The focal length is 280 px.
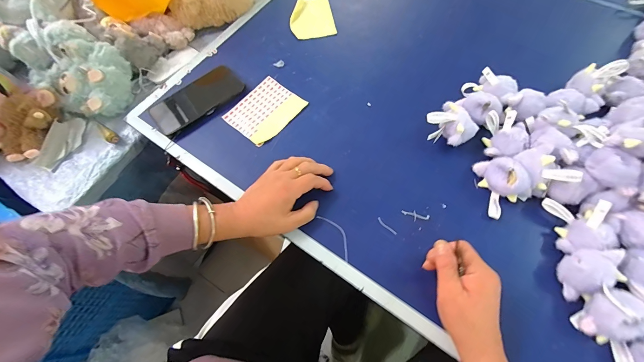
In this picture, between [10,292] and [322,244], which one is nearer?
[10,292]

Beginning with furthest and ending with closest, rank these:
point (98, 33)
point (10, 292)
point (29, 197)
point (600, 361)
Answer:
1. point (98, 33)
2. point (29, 197)
3. point (600, 361)
4. point (10, 292)

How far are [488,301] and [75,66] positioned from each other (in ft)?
2.47

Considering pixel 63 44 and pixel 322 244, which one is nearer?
pixel 322 244

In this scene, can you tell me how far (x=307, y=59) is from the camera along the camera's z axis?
1.834 feet

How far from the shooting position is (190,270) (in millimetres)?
841

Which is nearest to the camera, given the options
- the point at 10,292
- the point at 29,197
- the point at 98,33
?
the point at 10,292

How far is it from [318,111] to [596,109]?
1.428 feet

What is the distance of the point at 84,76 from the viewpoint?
0.51 metres

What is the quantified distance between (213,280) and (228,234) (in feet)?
2.09

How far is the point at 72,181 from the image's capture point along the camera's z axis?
0.49 m

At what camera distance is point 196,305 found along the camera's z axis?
884 millimetres

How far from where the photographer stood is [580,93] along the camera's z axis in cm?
44.4

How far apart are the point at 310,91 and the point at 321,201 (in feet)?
0.71

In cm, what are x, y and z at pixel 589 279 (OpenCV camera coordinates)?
(31.6, 11.7, 33.5)

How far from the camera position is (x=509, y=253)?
38.9 centimetres

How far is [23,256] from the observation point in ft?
0.83

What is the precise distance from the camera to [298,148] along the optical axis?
0.47 meters

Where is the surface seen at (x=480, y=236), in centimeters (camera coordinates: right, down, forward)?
(22.4, 7.8, 40.0)

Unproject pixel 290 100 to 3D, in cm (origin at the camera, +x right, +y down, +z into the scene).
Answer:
(-5.8, -14.8, 52.0)

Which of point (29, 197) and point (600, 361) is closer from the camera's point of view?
point (600, 361)

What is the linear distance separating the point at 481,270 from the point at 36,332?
0.42 metres

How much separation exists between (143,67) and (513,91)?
2.239ft
